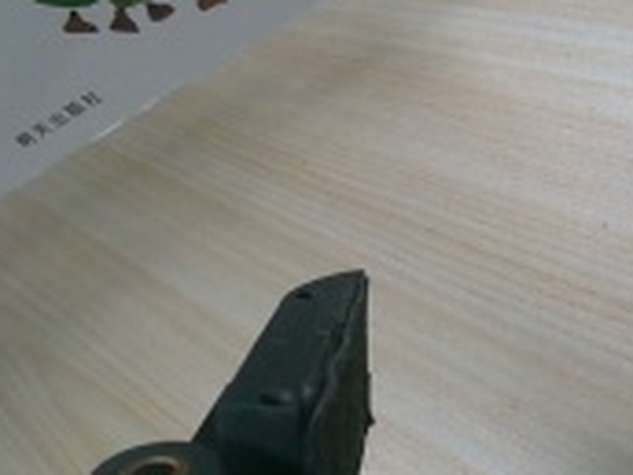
### Report the depth value at the spot at pixel (x=454, y=359). Answer in a sentence.
The spot at pixel (x=454, y=359) lies at roughly 166 mm from the camera.

### Compared with the spot at pixel (x=215, y=200), is the spot at pixel (x=447, y=303) closer to the camera?
yes

### Can you tell me which is farther away, the spot at pixel (x=285, y=5) or the spot at pixel (x=575, y=185)? Answer in a sentence.
Between the spot at pixel (x=285, y=5) and the spot at pixel (x=575, y=185), the more distant from the lens is the spot at pixel (x=285, y=5).

### Tell me the distance between the camera and the spot at pixel (x=447, y=395). Answer in a sentence.
From the viewpoint of this photo, the spot at pixel (x=447, y=395) is 163 mm away.

### how far away is the spot at pixel (x=384, y=447) from the camera in this shot
Answer in a sentence.
The spot at pixel (x=384, y=447) is at a depth of 167 mm.

### Compute the norm of the vector from the spot at pixel (x=285, y=5) to the spot at pixel (x=447, y=395). Answer in a sentence.
The vector from the spot at pixel (x=285, y=5) to the spot at pixel (x=447, y=395) has a length of 112 mm.

### What is the true 3D distance from the spot at pixel (x=384, y=447) to the spot at pixel (x=215, y=200)? Reply in plain English.
Straight-line distance, the spot at pixel (x=384, y=447) to the spot at pixel (x=215, y=200): 98 mm.

